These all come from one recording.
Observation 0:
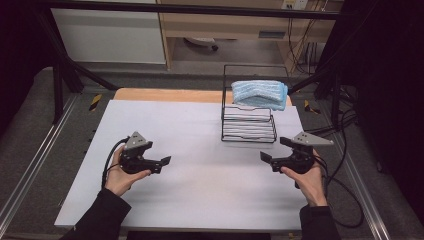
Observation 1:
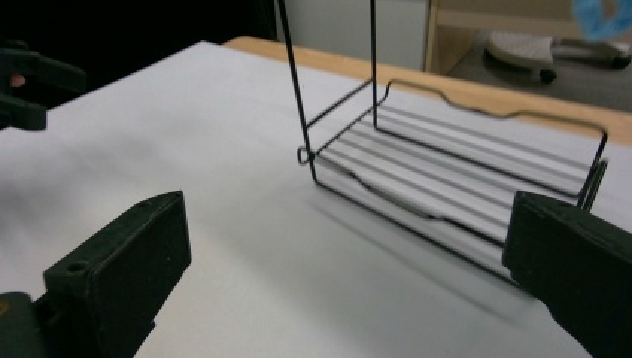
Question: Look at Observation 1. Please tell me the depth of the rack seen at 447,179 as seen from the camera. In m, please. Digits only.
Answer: 0.299

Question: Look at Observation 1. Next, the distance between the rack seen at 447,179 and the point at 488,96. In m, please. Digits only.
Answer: 0.201

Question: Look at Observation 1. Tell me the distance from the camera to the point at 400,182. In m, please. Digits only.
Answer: 0.305

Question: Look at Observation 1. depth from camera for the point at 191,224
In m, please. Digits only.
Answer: 0.300

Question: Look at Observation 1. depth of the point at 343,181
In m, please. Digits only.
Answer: 0.316

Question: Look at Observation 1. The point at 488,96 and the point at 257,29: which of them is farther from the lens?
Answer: point at 257,29

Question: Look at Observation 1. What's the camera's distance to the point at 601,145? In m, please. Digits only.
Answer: 0.303

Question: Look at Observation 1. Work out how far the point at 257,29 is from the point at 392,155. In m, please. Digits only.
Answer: 1.473

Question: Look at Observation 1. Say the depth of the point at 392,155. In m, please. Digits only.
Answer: 0.335

